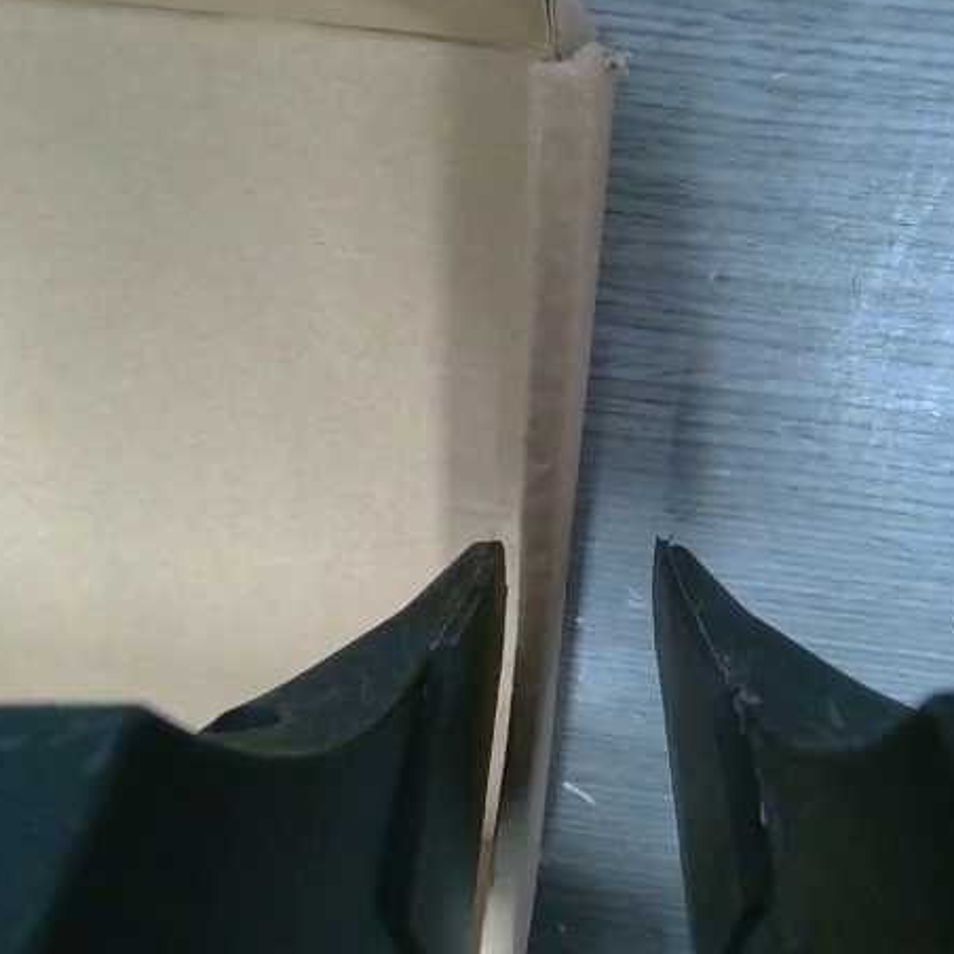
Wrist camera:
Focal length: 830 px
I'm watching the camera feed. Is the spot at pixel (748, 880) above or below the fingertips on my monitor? Below.
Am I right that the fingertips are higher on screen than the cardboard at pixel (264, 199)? No.
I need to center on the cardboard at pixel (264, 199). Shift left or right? Left.
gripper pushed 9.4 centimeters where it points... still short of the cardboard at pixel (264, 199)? No.
